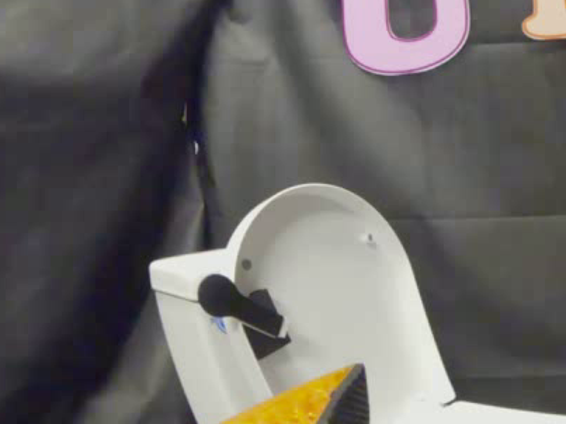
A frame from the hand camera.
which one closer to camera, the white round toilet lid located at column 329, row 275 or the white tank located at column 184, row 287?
The white tank
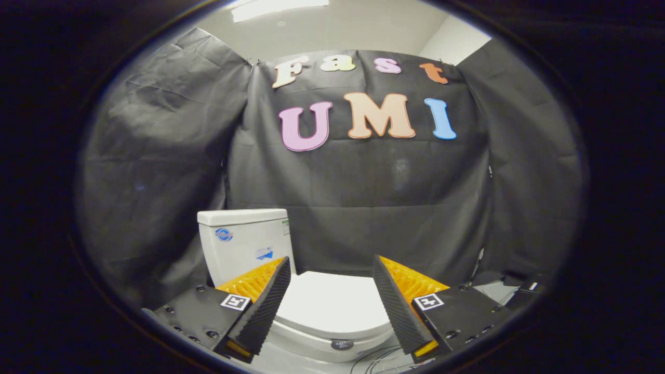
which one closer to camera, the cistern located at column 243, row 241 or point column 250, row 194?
The cistern located at column 243, row 241
